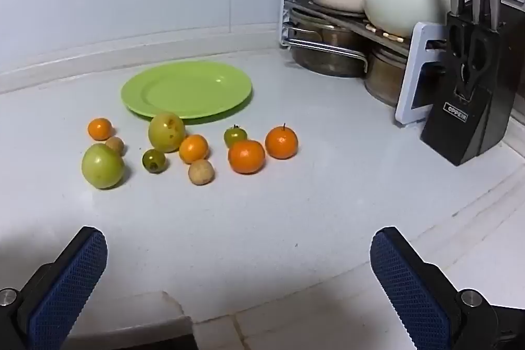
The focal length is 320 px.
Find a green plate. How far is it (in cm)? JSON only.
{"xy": [183, 88], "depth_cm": 55.2}
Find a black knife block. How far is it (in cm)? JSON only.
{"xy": [472, 109], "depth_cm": 34.6}
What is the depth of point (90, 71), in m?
0.634
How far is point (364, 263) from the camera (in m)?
0.263
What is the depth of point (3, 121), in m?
0.468
